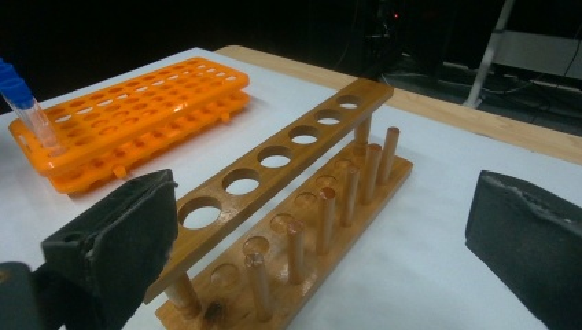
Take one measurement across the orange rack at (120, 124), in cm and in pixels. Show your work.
Actual size ≈ 22.9 cm
Edges: (30, 162), (244, 87)
Size in pixels = √((244 − 30)² + (162 − 87)²) = 227 px
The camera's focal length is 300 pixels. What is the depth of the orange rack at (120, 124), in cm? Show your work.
Distance from the camera = focal length × actual size ÷ size in pixels = 300 × 22.9 ÷ 227 = 30.3 cm
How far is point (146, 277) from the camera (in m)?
0.072
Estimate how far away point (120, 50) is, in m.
1.059
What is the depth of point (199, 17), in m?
1.327
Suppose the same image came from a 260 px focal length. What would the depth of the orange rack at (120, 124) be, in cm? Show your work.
Distance from the camera = focal length × actual size ÷ size in pixels = 260 × 22.9 ÷ 227 = 26.2 cm
